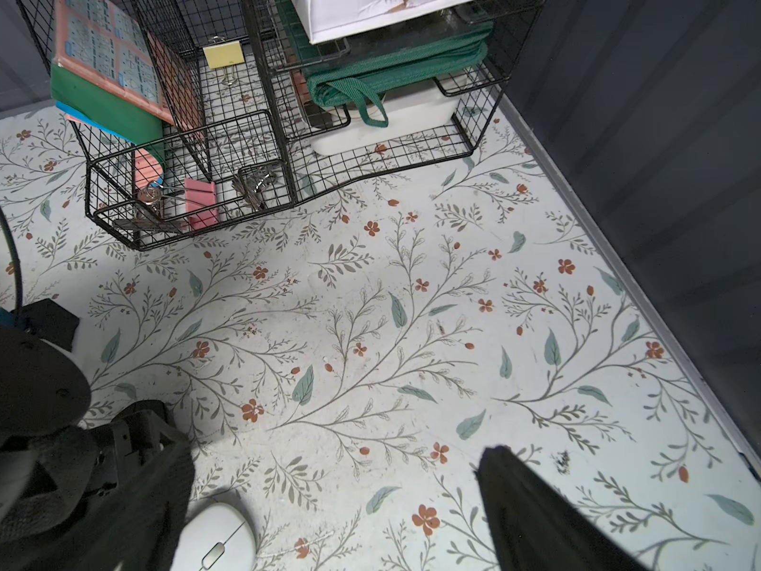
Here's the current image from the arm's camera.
sideways and up-down TCP shift to the white mouse (mm; use signs: + is right and up) ... (-91, -181)
camera range to the white mouse (mm) ... 235
